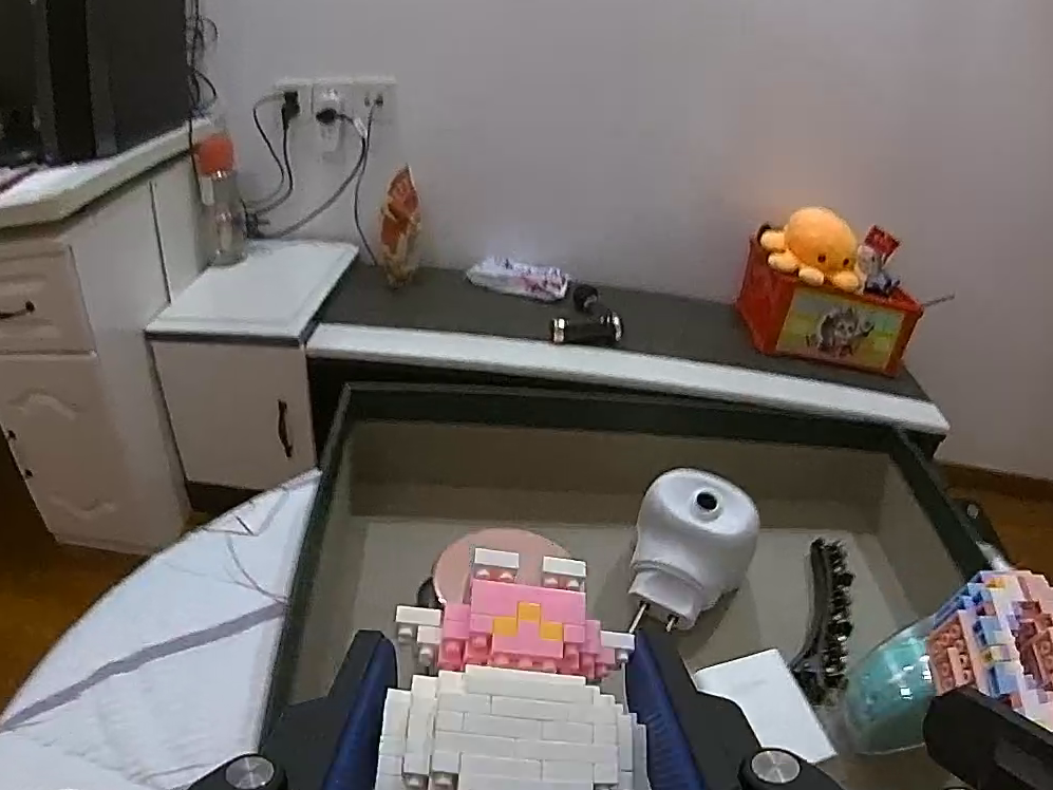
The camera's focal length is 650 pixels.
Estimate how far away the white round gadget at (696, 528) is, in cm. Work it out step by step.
True size ≈ 5.6 cm
Edge pixels: (669, 614), (714, 476)
Size in the image = √((714 − 669)² + (614 − 476)²) = 145 px
Distance from the camera = focal length × true size / size in the image = 650 × 5.6 / 145 = 25.1 cm
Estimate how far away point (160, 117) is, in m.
0.942
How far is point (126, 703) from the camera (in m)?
0.208
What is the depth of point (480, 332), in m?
1.091
